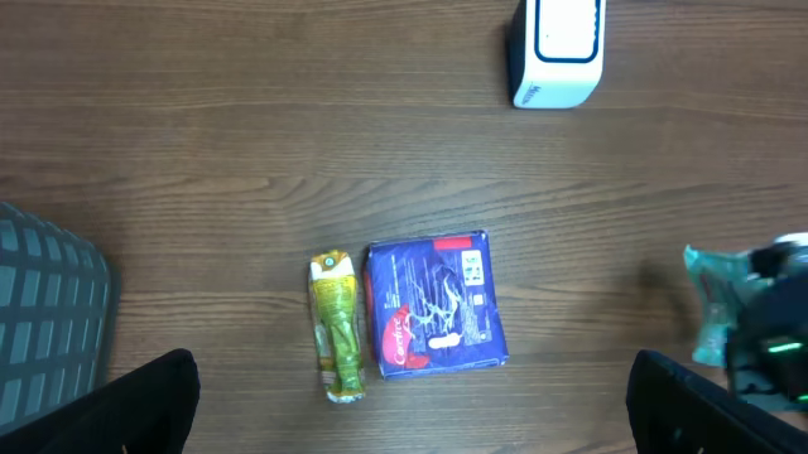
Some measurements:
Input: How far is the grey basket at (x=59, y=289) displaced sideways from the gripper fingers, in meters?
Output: Left: 0.267 m.
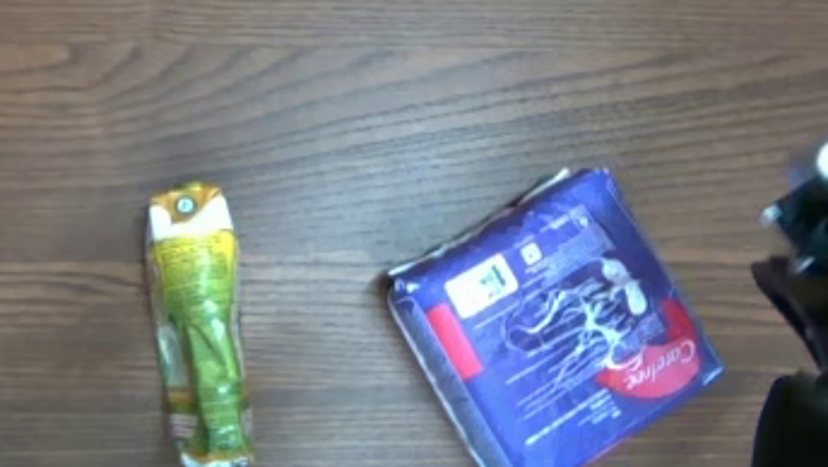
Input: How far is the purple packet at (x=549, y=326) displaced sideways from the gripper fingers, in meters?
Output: Right: 0.107 m.
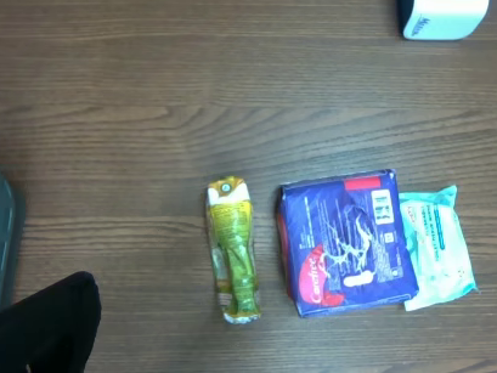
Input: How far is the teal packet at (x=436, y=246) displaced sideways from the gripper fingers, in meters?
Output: Right: 0.144 m.
